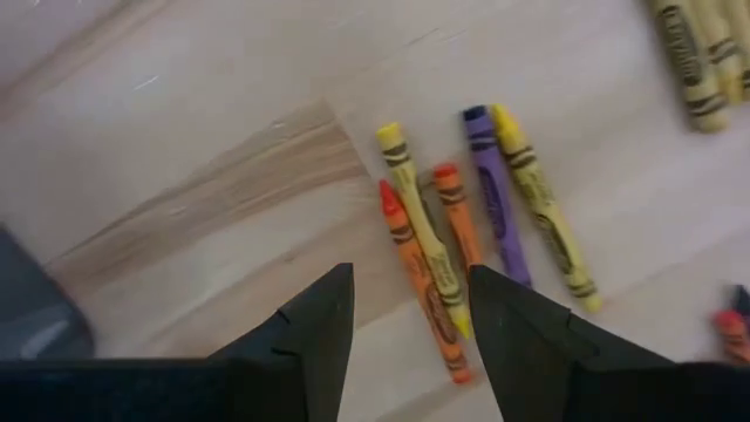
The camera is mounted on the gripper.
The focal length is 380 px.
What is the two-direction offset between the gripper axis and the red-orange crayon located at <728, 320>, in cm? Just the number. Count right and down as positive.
13.8, 4.1
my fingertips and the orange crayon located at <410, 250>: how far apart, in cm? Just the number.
3.5
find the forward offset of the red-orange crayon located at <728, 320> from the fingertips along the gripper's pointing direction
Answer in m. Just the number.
0.038
